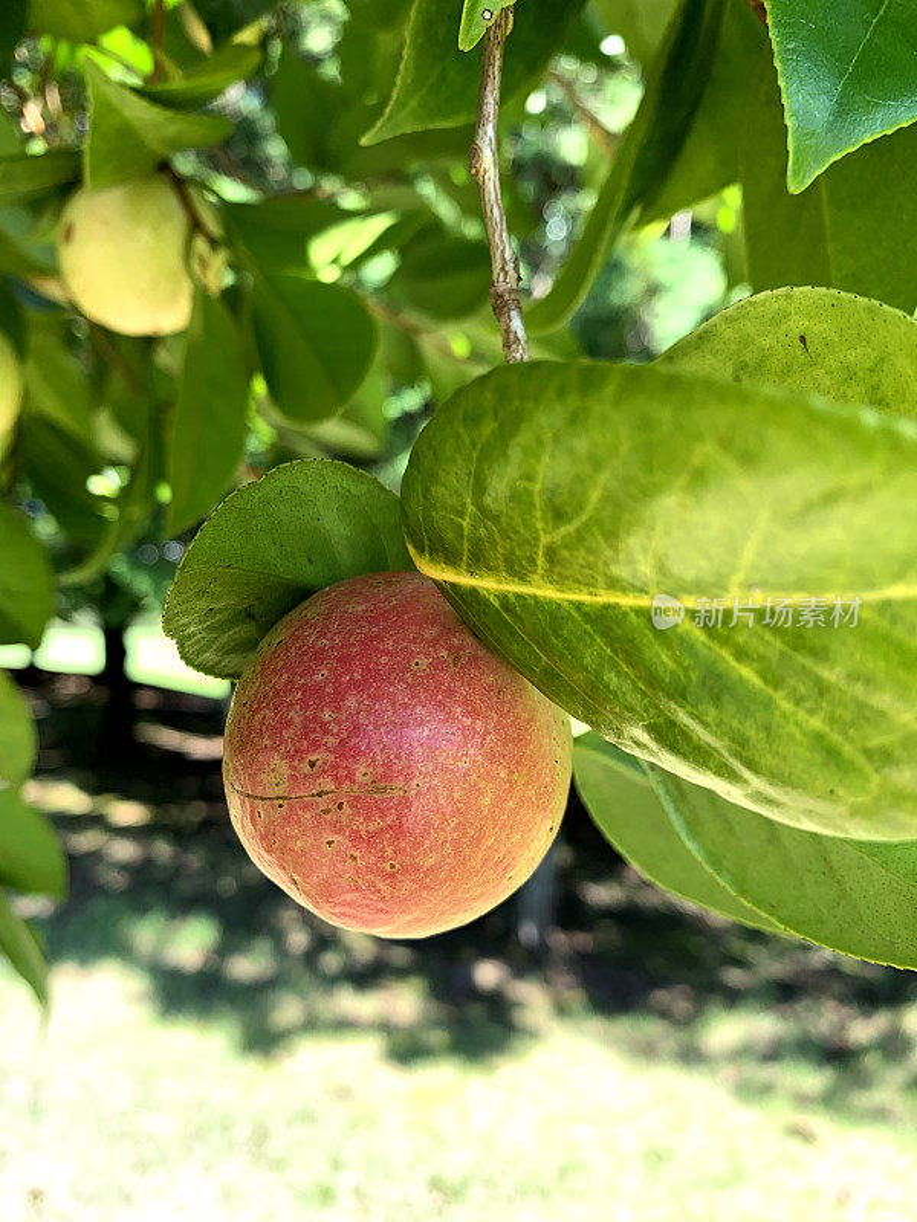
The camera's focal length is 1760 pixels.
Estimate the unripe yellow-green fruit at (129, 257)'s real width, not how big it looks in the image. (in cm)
4.1 cm
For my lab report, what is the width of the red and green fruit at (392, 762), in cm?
5.1 cm
